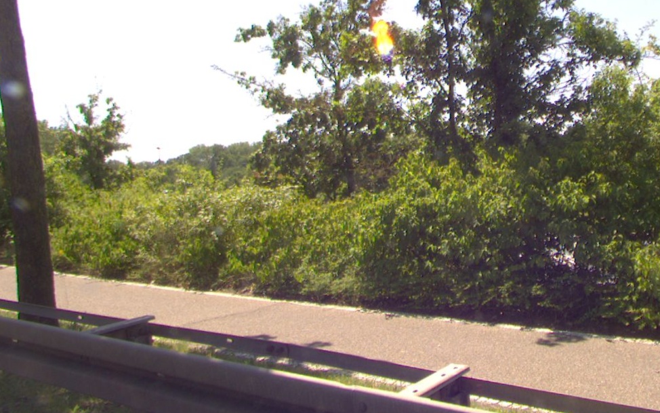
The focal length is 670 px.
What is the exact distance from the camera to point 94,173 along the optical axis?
2073 cm

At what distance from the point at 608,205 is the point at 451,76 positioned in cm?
260

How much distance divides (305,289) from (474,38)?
4.10 metres

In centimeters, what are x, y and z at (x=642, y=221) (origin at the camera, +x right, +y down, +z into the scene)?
(300, 15, 608)

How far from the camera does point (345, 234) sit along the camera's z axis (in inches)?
342

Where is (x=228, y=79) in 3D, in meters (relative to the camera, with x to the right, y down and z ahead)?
(-2.51, -3.09, 17.18)

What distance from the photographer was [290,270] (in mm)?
8153

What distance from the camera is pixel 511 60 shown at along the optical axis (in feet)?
28.8

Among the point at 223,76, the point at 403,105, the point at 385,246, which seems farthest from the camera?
the point at 223,76

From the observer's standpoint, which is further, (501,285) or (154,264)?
(154,264)

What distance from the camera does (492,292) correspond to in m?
6.27

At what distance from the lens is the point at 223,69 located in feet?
55.2

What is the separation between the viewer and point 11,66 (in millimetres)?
5730

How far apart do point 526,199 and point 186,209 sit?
5532mm

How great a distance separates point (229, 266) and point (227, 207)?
132 centimetres

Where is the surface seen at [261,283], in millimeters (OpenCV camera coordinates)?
(-836, 930, 8671)

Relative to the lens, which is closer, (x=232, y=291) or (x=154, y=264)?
(x=232, y=291)

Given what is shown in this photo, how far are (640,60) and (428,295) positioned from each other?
339cm

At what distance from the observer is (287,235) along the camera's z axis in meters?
8.69

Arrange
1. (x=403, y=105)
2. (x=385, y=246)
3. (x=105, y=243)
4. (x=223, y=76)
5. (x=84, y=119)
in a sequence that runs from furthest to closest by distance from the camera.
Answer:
(x=84, y=119) > (x=223, y=76) > (x=105, y=243) > (x=403, y=105) > (x=385, y=246)

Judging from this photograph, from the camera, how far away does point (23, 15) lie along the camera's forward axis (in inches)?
230

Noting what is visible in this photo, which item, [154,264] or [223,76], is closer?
[154,264]

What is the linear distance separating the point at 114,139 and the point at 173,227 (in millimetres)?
10926
